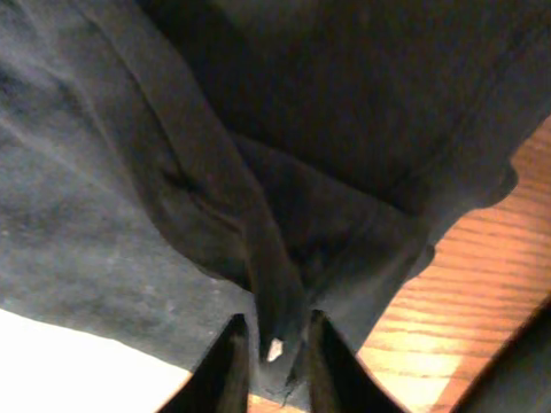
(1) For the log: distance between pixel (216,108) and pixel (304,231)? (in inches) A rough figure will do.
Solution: Around 2 in.
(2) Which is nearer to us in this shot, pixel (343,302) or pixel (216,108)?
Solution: Pixel (216,108).
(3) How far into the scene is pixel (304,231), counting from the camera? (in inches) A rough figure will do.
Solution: Around 4 in.
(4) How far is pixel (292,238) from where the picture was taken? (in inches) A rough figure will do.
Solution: Around 4 in.
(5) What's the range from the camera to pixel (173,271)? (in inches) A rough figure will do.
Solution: Around 4 in.
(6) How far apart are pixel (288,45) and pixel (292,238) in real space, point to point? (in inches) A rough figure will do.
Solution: Around 2 in.
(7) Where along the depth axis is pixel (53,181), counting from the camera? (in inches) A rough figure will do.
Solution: Around 4 in.
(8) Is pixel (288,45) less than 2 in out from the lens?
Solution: No.
